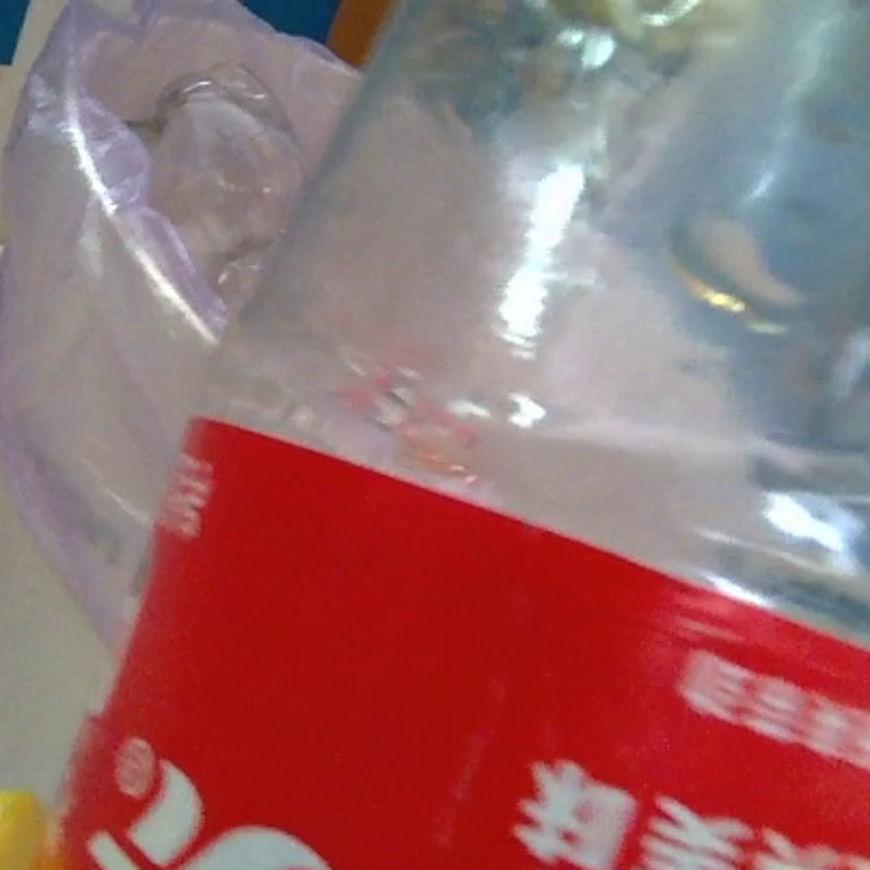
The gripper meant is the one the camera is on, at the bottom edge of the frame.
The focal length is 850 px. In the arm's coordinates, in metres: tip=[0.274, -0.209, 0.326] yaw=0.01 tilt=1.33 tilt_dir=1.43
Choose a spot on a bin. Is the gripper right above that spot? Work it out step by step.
Bin: at (93, 281)
Going straight down, the gripper lands: below the image
Gap right in the image ≈ -0.045 m
Gap up in the image ≈ 0.125 m
Image right, in the arm's axes = (cos(yaw), sin(yaw)) = (cos(0.01), sin(0.01)) = (1.000, 0.010)
Image up, in the arm's axes = (-sin(yaw), cos(yaw)) = (-0.010, 1.000)
Move = gap right × image right + gap up × image up = -0.045 × (1.000, 0.010) + 0.125 × (-0.010, 1.000) = (-0.046, 0.125) m
Target = tip + move = (0.274, -0.209) + (-0.046, 0.125) = (0.228, -0.084) m
Distance to move = √((-0.046)² + 0.125²) = 0.133 m
Lined up (within 0.02 m)? 0.133 ≥ 0.02, so no
